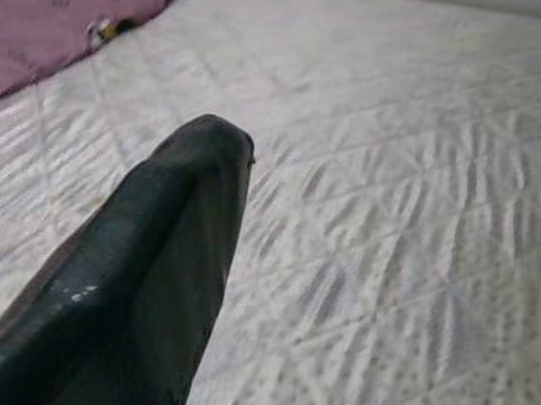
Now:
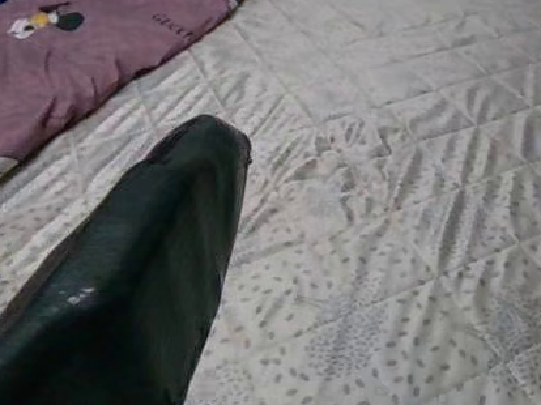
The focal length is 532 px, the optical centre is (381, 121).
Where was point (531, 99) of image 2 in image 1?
[335, 146]
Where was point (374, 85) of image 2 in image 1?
hidden
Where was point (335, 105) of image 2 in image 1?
[148, 144]
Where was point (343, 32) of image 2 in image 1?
[191, 74]
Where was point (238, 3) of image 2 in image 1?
[104, 42]
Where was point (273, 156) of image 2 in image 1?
[66, 190]
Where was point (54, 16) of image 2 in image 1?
out of view
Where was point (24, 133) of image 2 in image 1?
out of view
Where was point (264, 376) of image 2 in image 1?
out of view
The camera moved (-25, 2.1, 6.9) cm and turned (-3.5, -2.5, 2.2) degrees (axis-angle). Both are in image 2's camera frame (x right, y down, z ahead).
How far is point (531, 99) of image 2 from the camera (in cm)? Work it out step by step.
Same point in image 1: (335, 146)
Lens distortion: small
Corrected for the turn = (335, 146) rotated by (3.5, 2.5, -2.2) degrees = (359, 115)
Disparity in x = 359 − 531 = -172 px
Pixels from centre = 359 − 381 = -22 px
Depth = (focal length × move right − pixels from centre × move ahead) ÷ disparity = (532 × (-25) − (-22) × 6.9) ÷ (-172) = (-13300 − (-151.8)) ÷ (-172) = -13148.2 ÷ (-172) = 76.4 cm
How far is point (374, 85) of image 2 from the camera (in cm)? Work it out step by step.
Same point in image 1: hidden, so can't triangulate
Estimated depth ≈ 79.3 cm
